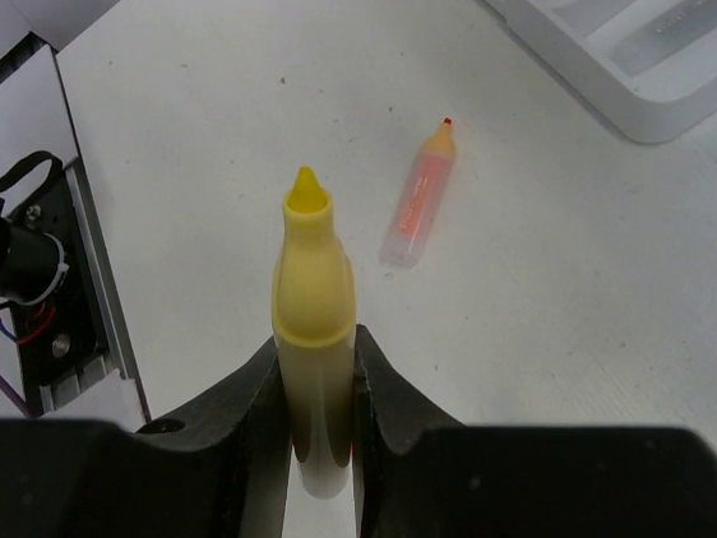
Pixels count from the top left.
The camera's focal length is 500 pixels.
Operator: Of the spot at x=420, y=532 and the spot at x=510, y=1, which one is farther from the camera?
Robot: spot at x=510, y=1
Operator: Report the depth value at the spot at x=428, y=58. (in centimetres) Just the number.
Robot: 36.7
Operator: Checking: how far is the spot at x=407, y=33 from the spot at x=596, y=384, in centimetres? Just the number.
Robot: 28.0
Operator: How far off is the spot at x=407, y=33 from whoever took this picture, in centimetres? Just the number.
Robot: 38.0
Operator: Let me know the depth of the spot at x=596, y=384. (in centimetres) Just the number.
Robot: 26.3
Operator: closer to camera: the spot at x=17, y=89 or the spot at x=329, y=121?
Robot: spot at x=329, y=121
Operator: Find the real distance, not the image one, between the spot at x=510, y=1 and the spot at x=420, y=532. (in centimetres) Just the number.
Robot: 35.5
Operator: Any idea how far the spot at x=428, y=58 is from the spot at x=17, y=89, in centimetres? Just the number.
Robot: 48.7
